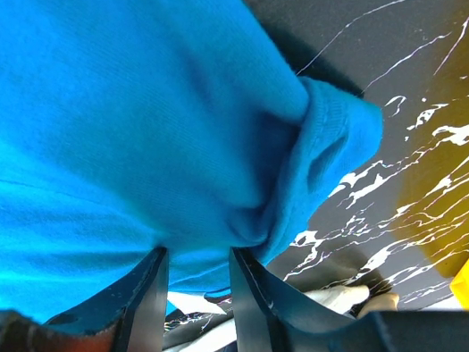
Does reaching the teal-blue soft cloth t-shirt at pixel (98,125) mean moving the hand left or right? Left, I think.
What's the depth of the teal-blue soft cloth t-shirt at pixel (98,125) in this frame? About 0.10 metres from the camera.
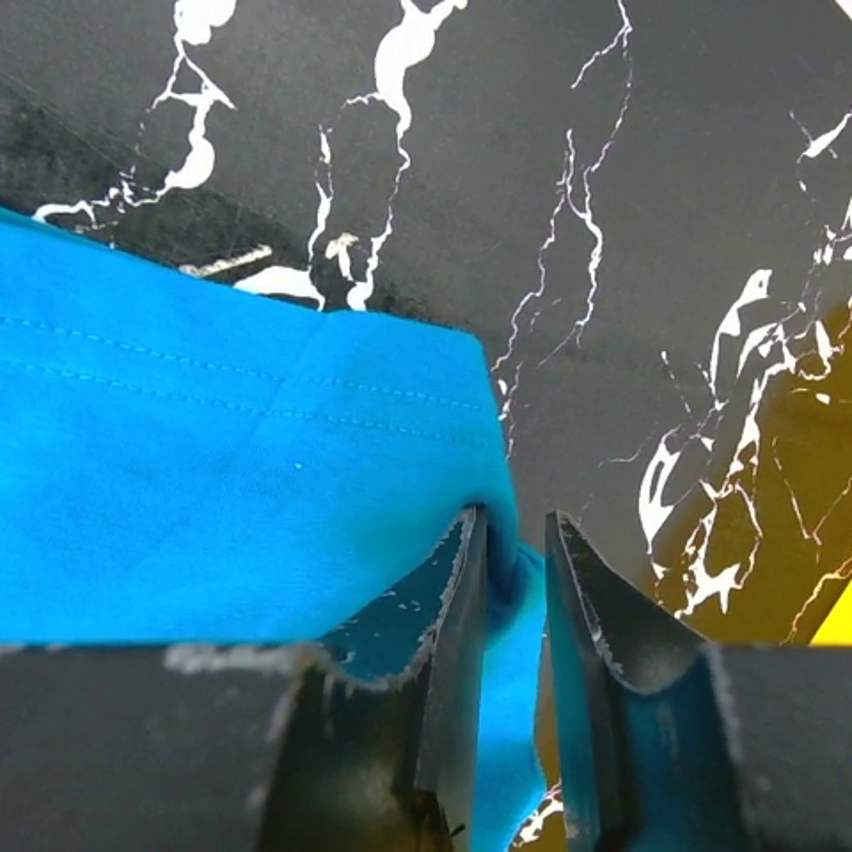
Does reaching the teal-blue soft cloth t-shirt at pixel (190,460) mean moving the hand left or right? Left, I think.
What's the depth of the teal-blue soft cloth t-shirt at pixel (190,460) in this frame? About 0.13 metres from the camera.
